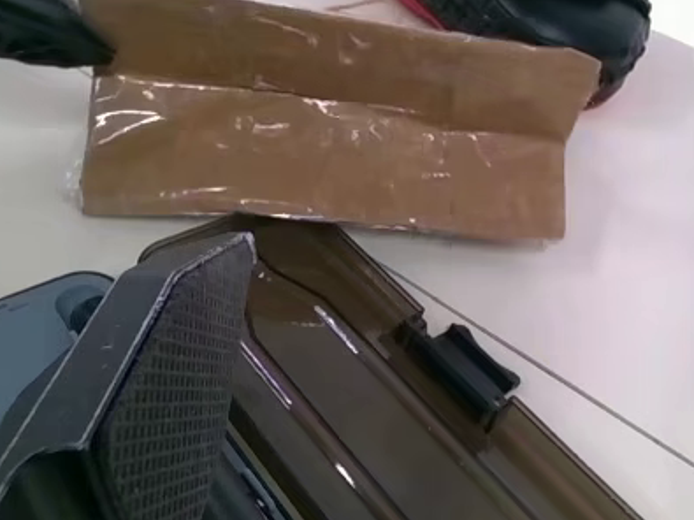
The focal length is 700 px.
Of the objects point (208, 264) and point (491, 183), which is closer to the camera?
point (208, 264)

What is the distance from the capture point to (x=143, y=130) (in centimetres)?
28.7

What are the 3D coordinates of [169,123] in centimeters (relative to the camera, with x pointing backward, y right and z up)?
(-29.0, -7.3, 5.7)

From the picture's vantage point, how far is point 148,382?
0.068m

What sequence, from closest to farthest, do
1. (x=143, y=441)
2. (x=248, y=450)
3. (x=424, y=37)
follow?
(x=143, y=441) → (x=248, y=450) → (x=424, y=37)

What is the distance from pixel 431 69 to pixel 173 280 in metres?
0.237

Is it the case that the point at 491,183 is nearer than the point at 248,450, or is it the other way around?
the point at 248,450

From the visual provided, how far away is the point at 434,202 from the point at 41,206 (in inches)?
6.31

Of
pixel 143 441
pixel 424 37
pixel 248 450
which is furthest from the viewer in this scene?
pixel 424 37

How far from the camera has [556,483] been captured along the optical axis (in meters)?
0.226

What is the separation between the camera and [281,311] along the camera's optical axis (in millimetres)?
259

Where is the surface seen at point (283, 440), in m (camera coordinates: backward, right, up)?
(-0.220, -0.019, -0.056)

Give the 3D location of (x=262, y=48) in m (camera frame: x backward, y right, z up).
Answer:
(-0.285, -0.035, 0.088)

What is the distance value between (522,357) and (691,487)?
0.235ft

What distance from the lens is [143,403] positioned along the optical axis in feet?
0.220

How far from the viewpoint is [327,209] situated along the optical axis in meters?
0.290

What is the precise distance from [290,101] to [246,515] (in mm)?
176

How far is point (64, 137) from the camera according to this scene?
1.015 feet

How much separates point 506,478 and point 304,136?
0.524 ft

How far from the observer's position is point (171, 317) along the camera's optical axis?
0.073 m

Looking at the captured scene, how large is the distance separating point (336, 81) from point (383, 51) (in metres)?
0.025

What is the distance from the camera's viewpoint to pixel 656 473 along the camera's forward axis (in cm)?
23.6
